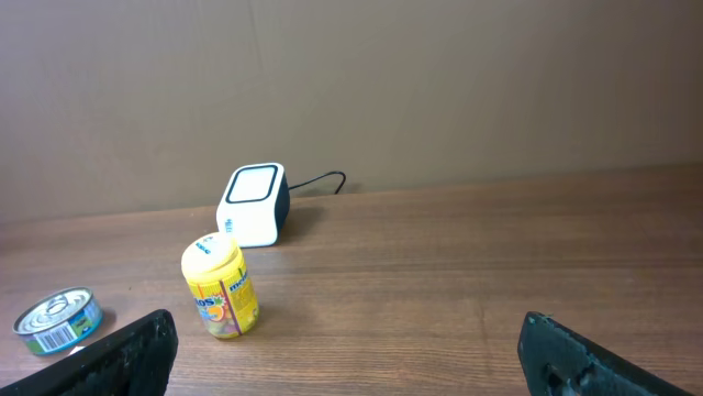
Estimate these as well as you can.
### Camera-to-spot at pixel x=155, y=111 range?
The spot at pixel x=155, y=111 lies at roughly 64 cm from the camera.

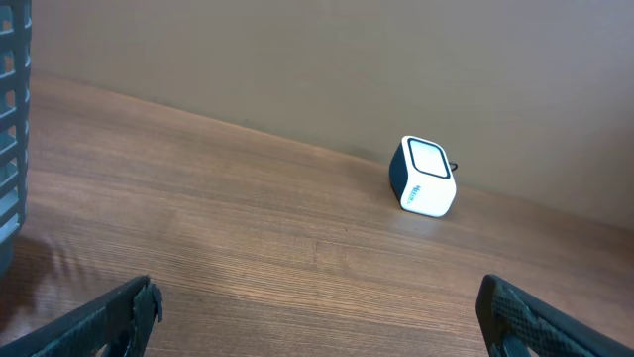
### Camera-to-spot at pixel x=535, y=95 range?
The spot at pixel x=535, y=95 lies at roughly 62 cm from the camera.

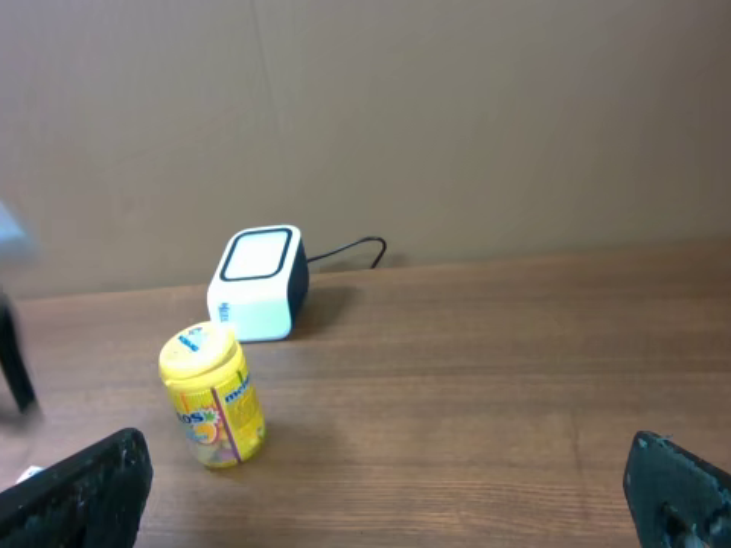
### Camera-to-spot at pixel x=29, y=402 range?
The spot at pixel x=29, y=402 lies at roughly 30 cm from the camera.

